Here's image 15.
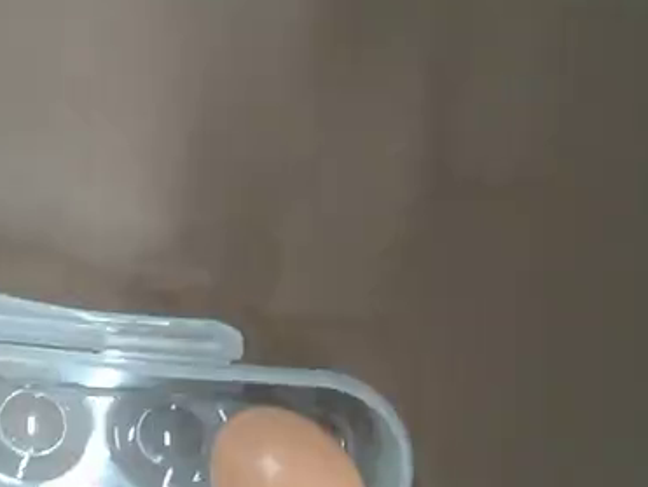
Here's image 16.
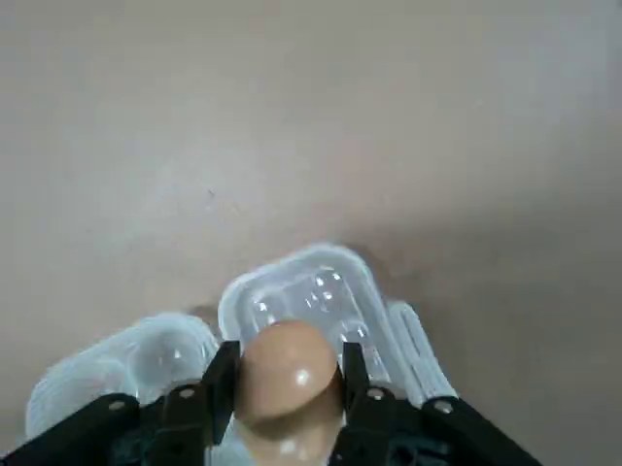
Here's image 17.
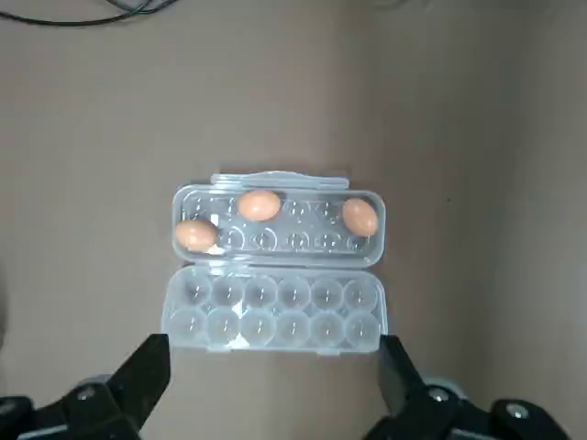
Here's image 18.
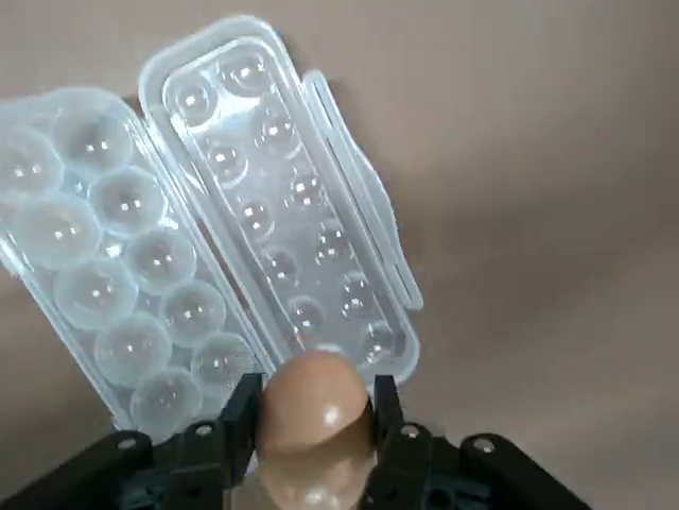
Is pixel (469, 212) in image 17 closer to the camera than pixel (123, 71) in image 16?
no
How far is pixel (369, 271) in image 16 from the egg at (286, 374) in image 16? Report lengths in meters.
0.143
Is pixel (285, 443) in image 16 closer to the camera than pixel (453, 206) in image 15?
yes
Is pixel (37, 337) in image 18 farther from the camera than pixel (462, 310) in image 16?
yes
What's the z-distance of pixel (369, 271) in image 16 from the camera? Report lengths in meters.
0.265
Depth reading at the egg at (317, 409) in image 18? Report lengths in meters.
0.134
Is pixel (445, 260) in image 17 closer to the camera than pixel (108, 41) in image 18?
no
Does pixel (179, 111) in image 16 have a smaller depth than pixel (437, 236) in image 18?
yes
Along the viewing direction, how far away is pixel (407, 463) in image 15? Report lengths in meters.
0.212
